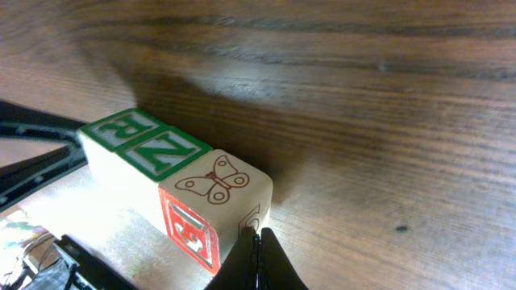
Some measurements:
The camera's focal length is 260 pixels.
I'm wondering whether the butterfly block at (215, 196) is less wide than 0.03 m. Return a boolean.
False

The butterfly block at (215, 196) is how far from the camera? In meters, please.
0.089

